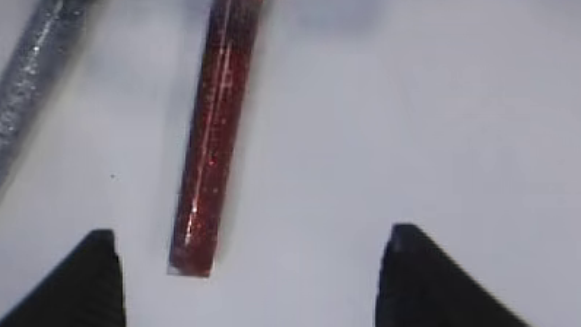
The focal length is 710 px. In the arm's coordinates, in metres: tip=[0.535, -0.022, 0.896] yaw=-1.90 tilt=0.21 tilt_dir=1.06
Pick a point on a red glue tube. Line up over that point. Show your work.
Red glue tube: at (224, 66)
Going straight down, the gripper lands at: (310, 58)
Offset right in the image: about -0.024 m
Offset up in the image: about -0.001 m
Image right, in the arm's axes = (cos(yaw), sin(yaw)) = (cos(-1.90), sin(-1.90)) = (-0.323, -0.946)
Image up, in the arm's axes = (-sin(yaw), cos(yaw)) = (0.946, -0.323)
Move = offset right * image right + offset up * image up = -0.024 * (-0.323, -0.946) + (-0.001) * (0.946, -0.323) = (0.007, 0.023) m
New position = tip + move = (0.535, -0.022) + (0.007, 0.023) = (0.542, 0.001) m
Distance to move = sqrt(0.007^2 + 0.023^2) = 0.024 m
Lined up before moving (within 0.02 m)? 0.024 >= 0.02, so no
